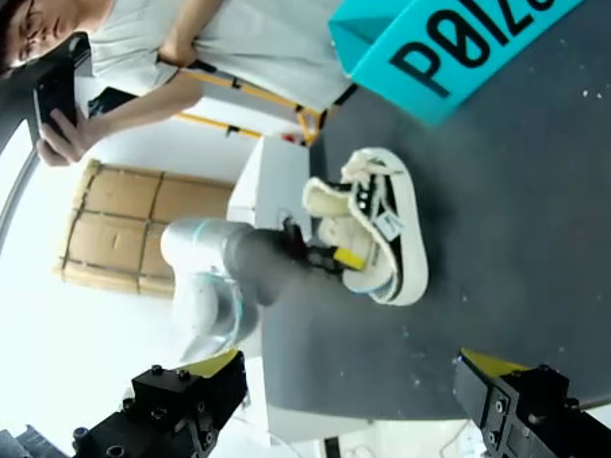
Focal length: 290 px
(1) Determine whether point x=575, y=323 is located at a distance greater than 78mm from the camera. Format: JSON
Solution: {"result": true}
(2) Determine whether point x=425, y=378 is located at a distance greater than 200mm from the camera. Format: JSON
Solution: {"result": true}
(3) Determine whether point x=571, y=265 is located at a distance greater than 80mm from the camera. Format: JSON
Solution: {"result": true}
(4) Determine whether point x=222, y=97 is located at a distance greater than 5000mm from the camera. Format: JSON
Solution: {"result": false}
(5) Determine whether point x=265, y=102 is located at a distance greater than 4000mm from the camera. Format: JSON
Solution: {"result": false}
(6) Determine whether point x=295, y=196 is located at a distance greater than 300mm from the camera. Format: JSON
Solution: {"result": true}
